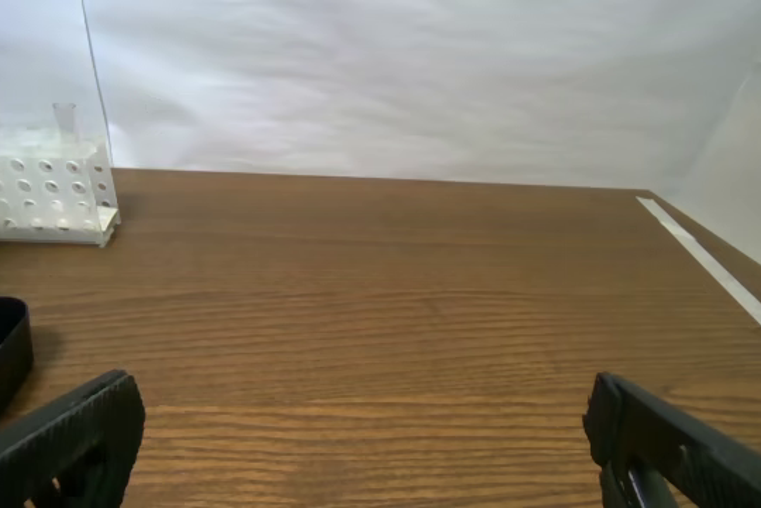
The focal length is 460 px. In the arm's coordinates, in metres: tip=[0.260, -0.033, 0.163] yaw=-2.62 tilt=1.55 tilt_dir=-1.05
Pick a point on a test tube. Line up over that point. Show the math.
Test tube: pixel (65, 115)
Spot straight below the gripper: below the picture
Error right in the picture ≈ -0.260 m
Error up in the picture ≈ 0.330 m
Picture right, in the arm's axes = (cos(yaw), sin(yaw)) = (cos(-2.62), sin(-2.62)) = (-0.867, -0.498)
Picture up, in the arm's axes = (-sin(yaw), cos(yaw)) = (0.498, -0.867)
Move = error right * picture right + error up * picture up = -0.260 * (-0.867, -0.498) + 0.330 * (0.498, -0.867) = (0.390, -0.157) m
Goal = tip + move = (0.260, -0.033) + (0.390, -0.157) = (0.650, -0.190) m
Distance to move = sqrt(0.390^2 + (-0.157)^2) = 0.420 m
Lined up already (within 0.02 m)? 0.420 >= 0.02, so no
